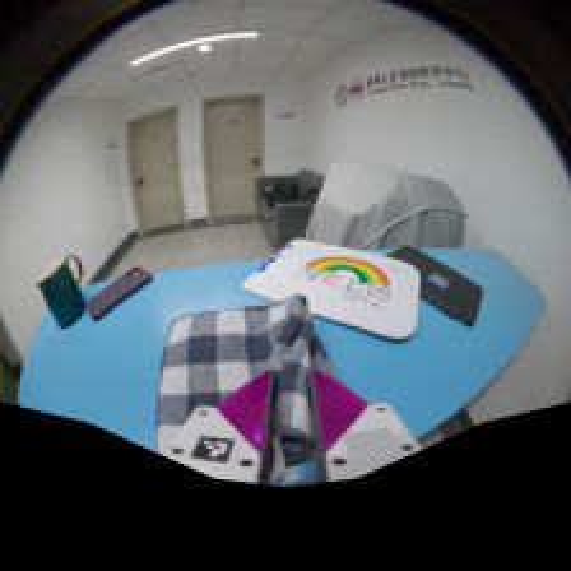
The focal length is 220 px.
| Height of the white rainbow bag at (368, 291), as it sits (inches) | 0.9 |
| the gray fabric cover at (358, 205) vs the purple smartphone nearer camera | purple smartphone |
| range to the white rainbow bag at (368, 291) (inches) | 13.8 |
